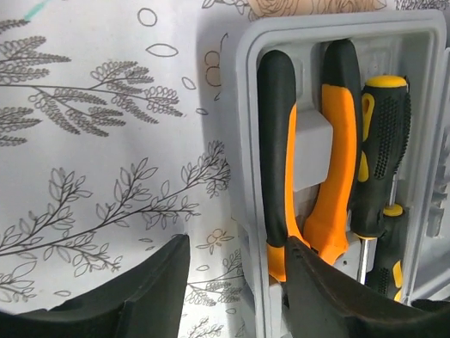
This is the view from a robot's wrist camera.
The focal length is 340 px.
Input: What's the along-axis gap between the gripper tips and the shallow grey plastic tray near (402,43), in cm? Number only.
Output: 8
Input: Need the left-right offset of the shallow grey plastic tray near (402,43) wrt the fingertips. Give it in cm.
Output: 8 to the right
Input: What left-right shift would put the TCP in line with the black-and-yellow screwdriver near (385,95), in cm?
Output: 7 to the right
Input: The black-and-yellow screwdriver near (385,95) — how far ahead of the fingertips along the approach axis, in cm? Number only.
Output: 5
